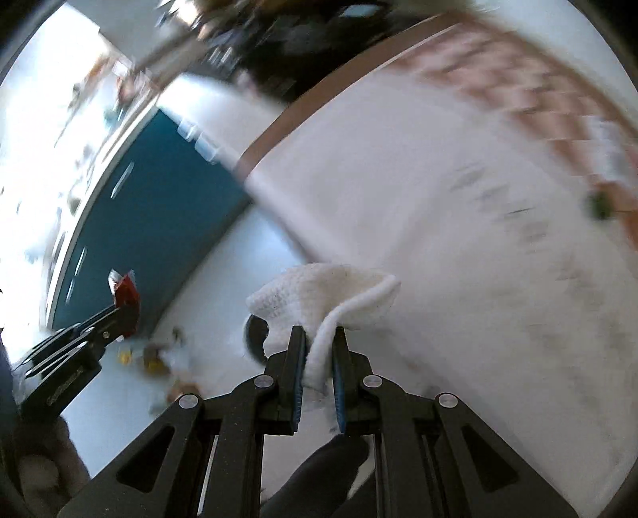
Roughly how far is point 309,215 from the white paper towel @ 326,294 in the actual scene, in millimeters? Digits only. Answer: 95
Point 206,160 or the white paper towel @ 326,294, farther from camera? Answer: point 206,160
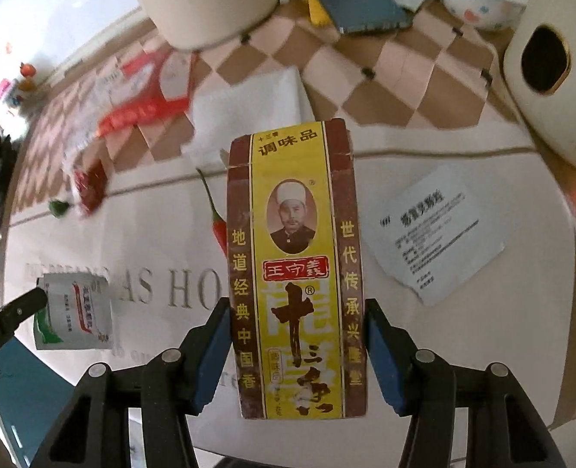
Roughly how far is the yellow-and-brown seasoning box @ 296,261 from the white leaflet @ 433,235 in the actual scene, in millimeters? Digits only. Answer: 96
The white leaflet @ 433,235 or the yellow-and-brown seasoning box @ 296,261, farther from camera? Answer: white leaflet
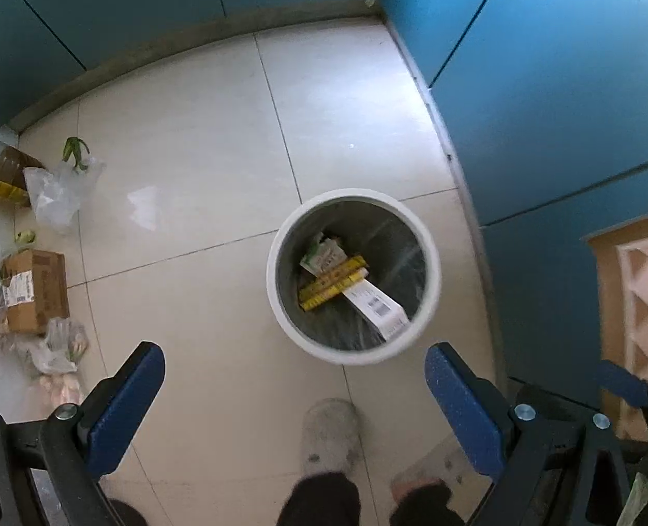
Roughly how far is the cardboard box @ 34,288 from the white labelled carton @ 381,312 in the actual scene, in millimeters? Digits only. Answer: 733
